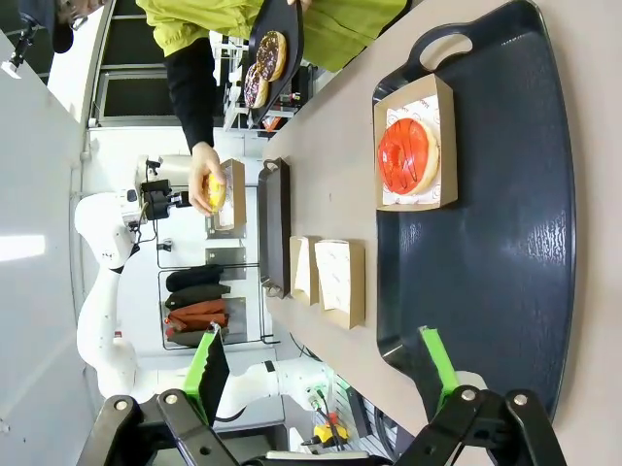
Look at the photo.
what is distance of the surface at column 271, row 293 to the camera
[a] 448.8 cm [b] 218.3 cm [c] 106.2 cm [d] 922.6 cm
c
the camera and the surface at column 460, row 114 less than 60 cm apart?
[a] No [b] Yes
b
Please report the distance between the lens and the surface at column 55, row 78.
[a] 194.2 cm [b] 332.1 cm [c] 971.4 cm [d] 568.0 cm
b
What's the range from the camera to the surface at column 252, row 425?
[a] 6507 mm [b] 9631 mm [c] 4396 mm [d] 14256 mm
c
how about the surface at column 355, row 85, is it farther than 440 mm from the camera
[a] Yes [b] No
a
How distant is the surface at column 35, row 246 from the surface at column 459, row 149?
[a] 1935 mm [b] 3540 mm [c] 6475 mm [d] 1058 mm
b
